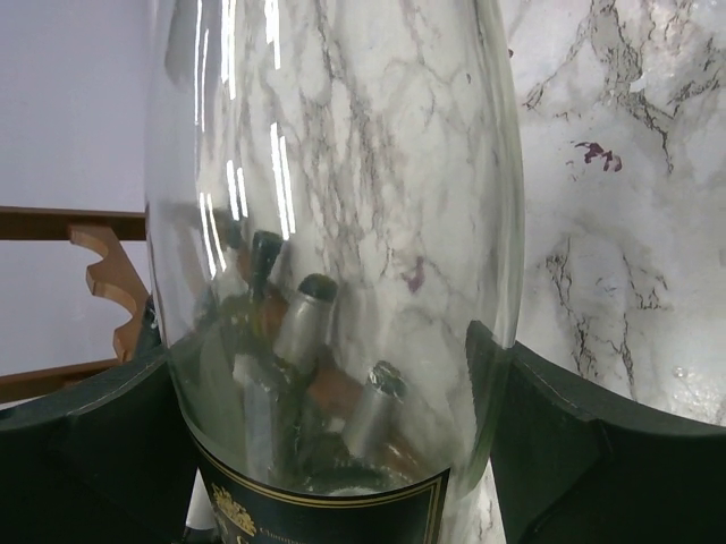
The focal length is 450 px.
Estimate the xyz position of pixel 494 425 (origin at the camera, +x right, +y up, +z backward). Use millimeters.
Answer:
(35, -41, -122)

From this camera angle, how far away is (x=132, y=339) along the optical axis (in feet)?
1.03

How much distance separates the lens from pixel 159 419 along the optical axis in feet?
0.34

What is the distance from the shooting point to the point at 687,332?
0.19 metres

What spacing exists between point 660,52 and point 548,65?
5.2 centimetres

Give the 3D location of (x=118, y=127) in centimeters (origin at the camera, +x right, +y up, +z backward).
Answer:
(-36.4, 22.0, -64.5)

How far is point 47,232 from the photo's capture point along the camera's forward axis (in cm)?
42.5

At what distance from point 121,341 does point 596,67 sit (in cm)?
33.8

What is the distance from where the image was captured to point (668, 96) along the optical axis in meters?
0.20

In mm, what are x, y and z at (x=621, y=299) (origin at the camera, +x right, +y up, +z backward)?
(123, -11, -214)

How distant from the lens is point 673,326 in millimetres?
198

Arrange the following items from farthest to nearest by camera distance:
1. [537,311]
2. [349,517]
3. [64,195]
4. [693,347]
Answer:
[64,195]
[537,311]
[693,347]
[349,517]

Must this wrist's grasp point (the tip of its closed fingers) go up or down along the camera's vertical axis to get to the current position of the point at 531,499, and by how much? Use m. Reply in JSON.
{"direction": "down", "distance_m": 0.029}

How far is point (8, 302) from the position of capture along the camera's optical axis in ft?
1.84

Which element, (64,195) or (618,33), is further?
(64,195)

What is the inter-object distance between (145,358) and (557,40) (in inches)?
9.56

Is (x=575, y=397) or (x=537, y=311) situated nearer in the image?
(x=575, y=397)

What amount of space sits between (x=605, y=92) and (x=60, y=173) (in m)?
0.66

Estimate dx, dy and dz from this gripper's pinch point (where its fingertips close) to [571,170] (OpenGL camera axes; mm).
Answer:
(112, 74, -79)

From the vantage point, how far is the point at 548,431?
8.6 cm

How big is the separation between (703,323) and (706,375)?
0.074ft

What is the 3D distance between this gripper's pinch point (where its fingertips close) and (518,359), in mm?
60

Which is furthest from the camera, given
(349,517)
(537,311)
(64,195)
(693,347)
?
(64,195)

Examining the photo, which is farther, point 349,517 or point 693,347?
point 693,347

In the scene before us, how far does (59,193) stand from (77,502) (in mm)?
658

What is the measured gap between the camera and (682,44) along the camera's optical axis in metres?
0.19

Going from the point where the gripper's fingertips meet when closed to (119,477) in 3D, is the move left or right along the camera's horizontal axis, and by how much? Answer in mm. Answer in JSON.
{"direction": "left", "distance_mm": 41}
